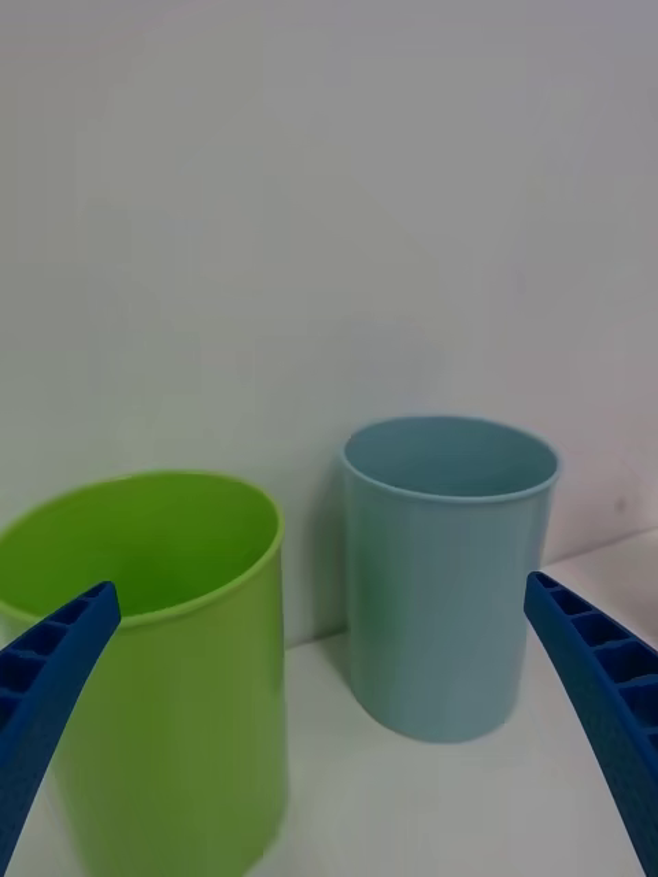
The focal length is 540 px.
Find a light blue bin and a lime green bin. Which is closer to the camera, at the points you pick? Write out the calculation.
Light blue bin: at (447, 603), depth ≈ 37.6 cm
Lime green bin: at (165, 685), depth ≈ 26.0 cm
Compare the depths: 26.0 < 37.6
Closer to the camera: lime green bin
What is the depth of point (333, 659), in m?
0.517
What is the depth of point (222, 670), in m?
0.276
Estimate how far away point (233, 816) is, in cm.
31.8
